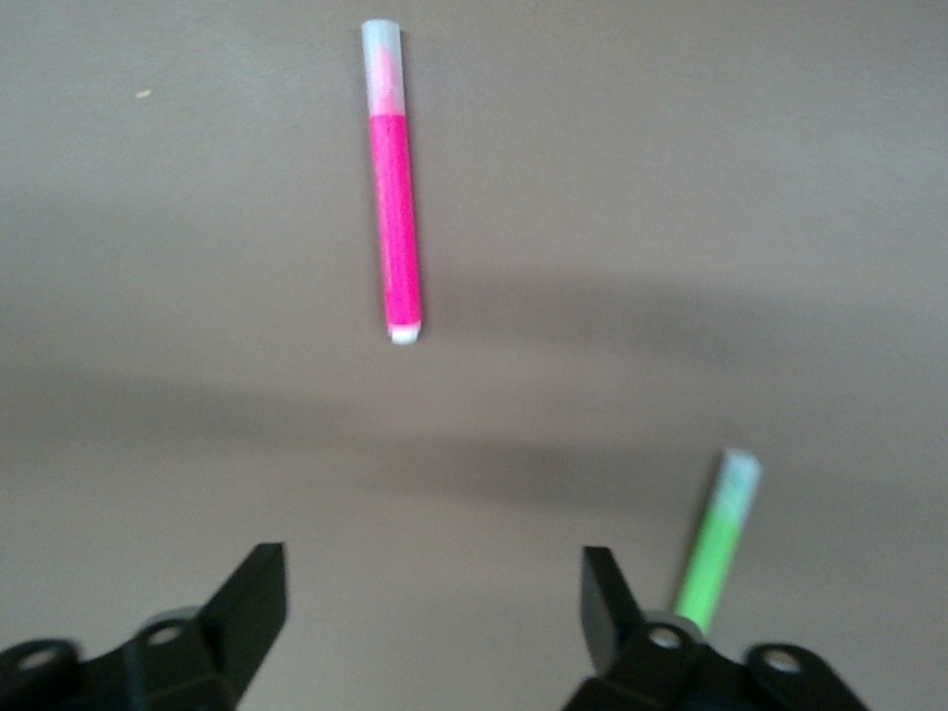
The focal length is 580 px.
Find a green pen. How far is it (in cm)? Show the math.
Pixel: (738, 474)
Edge pixels: (699, 534), (736, 545)
Apparent span = sqrt((736 - 699)**2 + (545 - 534)**2) = 39 px
Real span ~ 2.1 cm
Distance = focal length * real span / apparent span = 580 * 2.1 / 39 = 31.2 cm
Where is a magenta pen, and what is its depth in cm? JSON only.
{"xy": [379, 33], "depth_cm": 23.3}
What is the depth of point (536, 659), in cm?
33.3
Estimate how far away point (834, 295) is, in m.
0.277
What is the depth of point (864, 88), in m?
0.251
